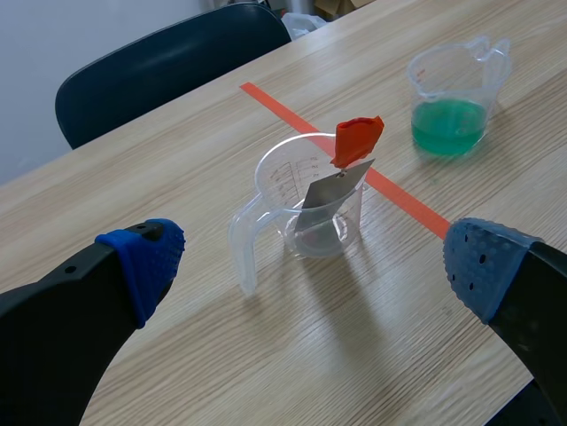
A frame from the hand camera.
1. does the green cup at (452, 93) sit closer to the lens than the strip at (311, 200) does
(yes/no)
No
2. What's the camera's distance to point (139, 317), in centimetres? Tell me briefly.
The depth of point (139, 317) is 9.6 cm.
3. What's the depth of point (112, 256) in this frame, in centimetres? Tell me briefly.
Relative to the camera, point (112, 256) sits at a depth of 8.5 cm.
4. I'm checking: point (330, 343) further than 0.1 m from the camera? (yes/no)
Yes
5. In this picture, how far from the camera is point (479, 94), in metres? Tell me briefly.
Looking through the camera, point (479, 94) is about 0.325 m away.
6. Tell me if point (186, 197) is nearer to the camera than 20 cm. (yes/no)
No
